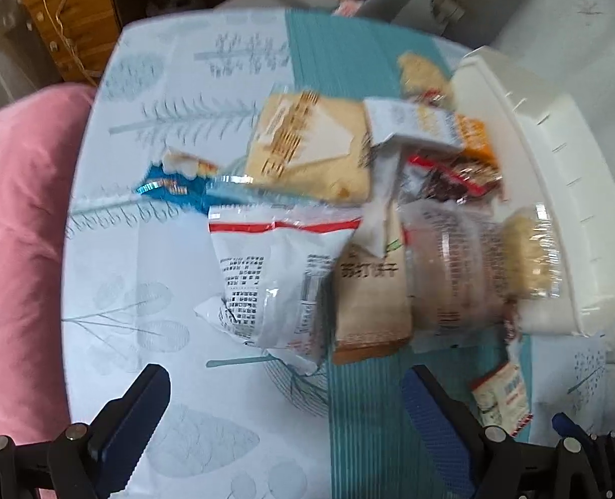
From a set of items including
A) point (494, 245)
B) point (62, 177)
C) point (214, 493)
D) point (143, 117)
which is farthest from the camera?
point (62, 177)

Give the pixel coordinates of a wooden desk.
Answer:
(74,10)

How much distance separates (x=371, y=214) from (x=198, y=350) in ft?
0.548

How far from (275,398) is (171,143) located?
230mm

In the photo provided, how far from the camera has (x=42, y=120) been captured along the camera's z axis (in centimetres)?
35.4

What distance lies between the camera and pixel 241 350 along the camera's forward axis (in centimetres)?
20.7

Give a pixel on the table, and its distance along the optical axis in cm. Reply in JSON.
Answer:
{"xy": [183, 446], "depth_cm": 17.7}

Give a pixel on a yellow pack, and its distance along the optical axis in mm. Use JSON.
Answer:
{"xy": [310, 144], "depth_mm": 233}

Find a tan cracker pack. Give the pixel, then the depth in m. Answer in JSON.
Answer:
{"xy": [370, 300], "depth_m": 0.223}

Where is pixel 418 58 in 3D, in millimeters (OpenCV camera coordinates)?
(142, -242, 316)

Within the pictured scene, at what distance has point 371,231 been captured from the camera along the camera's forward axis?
0.237m

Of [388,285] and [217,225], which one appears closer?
[217,225]

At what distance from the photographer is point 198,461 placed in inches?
6.90

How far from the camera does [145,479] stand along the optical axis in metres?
0.161

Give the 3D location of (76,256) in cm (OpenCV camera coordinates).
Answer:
(-18.8, 0.0, 20.2)

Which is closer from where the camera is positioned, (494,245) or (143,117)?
(494,245)

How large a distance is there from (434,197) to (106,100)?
1.119ft

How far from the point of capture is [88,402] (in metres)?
0.170

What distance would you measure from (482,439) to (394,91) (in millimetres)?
354

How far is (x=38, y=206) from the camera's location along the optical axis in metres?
0.339

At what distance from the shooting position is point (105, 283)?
0.659 ft
